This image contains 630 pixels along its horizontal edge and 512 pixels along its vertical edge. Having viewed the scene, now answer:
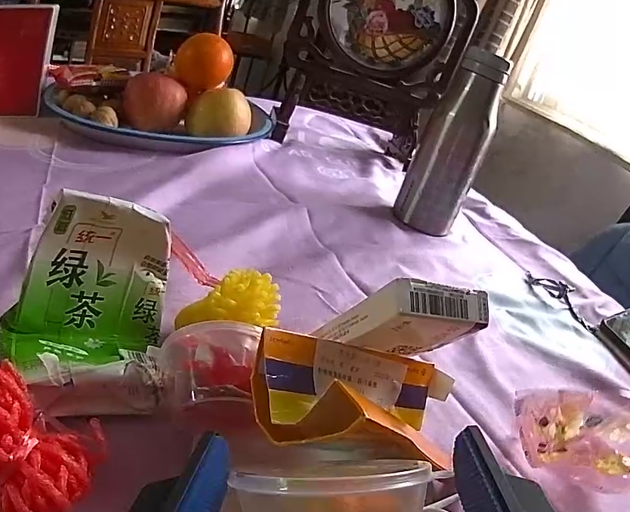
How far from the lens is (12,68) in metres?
0.45

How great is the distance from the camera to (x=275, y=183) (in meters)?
0.49

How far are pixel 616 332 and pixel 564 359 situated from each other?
0.380 ft

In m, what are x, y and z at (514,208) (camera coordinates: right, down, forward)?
(0.659, -0.172, 1.456)

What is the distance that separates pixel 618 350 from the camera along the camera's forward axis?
39.2cm

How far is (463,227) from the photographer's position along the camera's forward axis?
1.843 feet

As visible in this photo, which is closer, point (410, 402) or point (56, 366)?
point (56, 366)

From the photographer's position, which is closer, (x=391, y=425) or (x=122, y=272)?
(x=391, y=425)

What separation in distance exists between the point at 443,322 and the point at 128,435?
0.14 m

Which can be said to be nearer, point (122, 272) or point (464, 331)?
point (464, 331)

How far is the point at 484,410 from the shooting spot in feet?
0.86

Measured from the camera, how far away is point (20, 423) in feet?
0.42

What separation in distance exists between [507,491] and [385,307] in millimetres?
101

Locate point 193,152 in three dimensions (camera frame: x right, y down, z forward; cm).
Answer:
(-13.2, -11.4, 48.9)

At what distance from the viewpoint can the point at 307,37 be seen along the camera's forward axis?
24.33 inches

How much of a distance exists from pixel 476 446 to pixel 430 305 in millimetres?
77

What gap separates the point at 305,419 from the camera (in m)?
0.15
